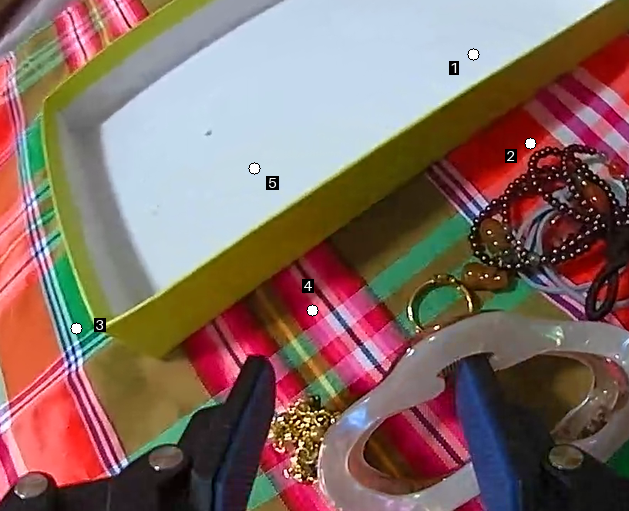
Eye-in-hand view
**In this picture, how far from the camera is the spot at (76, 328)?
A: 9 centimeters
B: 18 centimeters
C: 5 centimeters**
B

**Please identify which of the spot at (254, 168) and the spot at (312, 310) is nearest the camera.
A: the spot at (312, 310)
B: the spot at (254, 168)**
A

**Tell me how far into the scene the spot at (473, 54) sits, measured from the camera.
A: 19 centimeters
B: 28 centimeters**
A

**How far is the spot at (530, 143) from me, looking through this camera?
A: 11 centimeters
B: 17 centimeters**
B

